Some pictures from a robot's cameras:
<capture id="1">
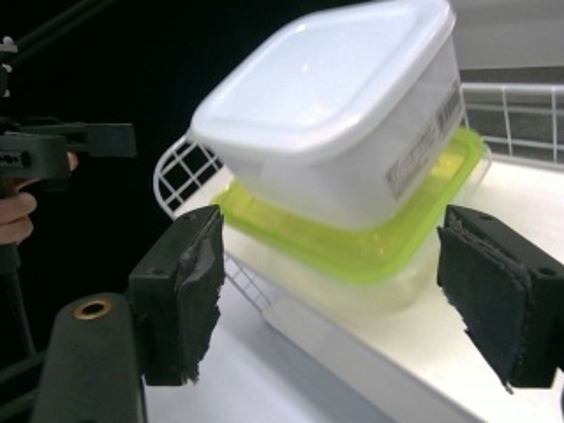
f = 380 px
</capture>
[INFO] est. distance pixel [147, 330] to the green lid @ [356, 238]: 5.2 inches
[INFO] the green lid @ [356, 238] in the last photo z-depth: 7.4 inches
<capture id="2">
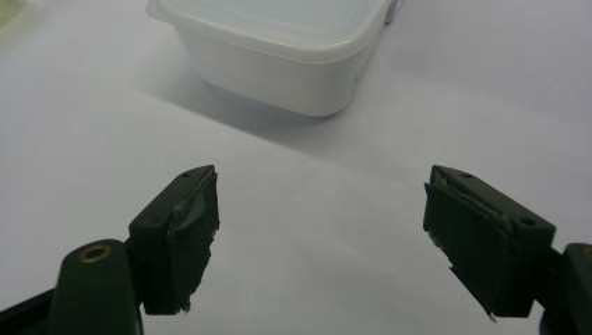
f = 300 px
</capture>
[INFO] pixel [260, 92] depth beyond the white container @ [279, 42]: 1.9 inches
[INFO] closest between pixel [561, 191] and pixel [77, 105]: Pixel [561, 191]
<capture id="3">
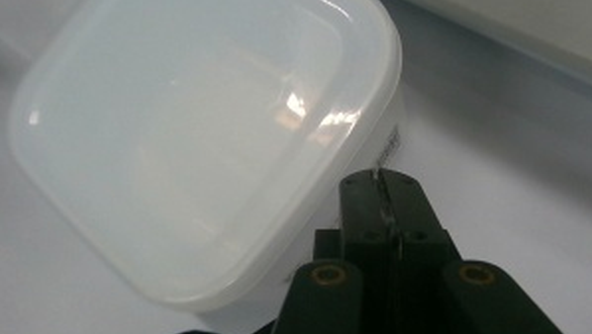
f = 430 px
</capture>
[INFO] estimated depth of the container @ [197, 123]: 5.4 inches
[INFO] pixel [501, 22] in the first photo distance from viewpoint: 56.5 inches
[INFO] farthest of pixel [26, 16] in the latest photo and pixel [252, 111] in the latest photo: Pixel [26, 16] in the latest photo
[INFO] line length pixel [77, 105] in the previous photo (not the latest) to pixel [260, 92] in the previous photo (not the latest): 5.3 inches
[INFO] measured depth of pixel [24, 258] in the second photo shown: 6.7 inches
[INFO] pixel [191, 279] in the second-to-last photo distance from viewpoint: 3.0 inches
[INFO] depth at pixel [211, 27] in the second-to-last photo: 6.1 inches
